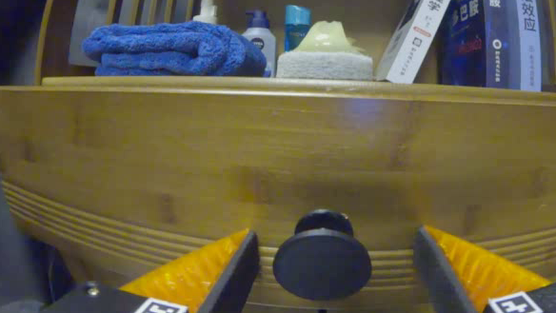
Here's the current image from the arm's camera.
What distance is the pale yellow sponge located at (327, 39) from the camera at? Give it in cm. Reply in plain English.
The camera is separated from the pale yellow sponge located at (327, 39) by 20.6 cm.
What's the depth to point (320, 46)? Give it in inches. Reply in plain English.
Point (320, 46) appears at a camera distance of 8.0 in.
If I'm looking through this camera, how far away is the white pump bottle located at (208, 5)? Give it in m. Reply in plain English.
The white pump bottle located at (208, 5) sits 0.453 m from the camera.
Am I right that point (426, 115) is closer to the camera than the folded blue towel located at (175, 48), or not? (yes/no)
yes
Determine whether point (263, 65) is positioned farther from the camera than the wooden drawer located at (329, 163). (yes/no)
yes
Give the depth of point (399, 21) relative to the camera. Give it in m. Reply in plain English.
Relative to the camera, point (399, 21) sits at a depth of 0.478 m.
